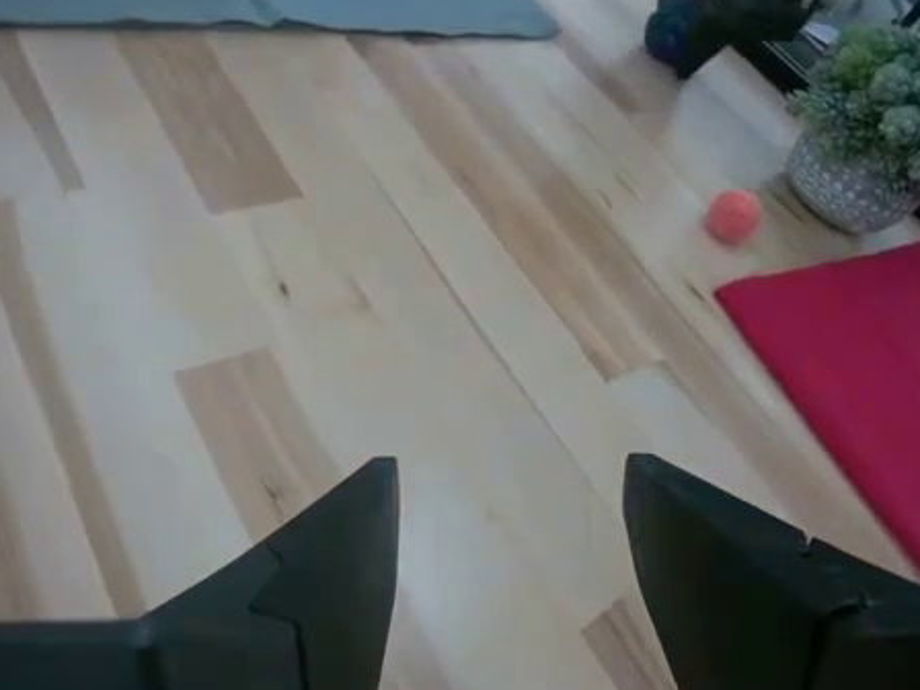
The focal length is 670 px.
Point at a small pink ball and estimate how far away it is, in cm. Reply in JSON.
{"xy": [732, 218], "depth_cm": 41.0}
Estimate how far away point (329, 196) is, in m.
0.326
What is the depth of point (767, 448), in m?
0.327
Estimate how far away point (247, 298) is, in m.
0.275
